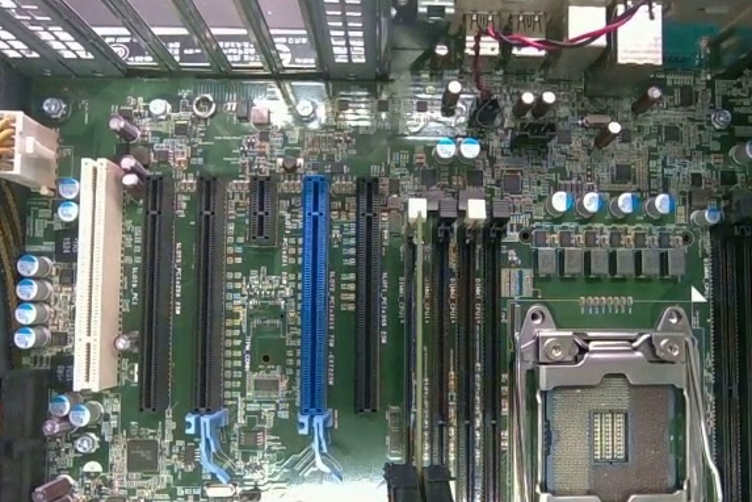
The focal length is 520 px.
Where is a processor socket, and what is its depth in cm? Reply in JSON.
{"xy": [613, 430], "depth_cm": 20.3}
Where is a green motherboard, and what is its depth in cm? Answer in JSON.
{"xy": [278, 480], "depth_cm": 20.1}
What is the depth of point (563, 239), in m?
0.21
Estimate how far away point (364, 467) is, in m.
0.20
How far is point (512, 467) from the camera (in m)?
0.20
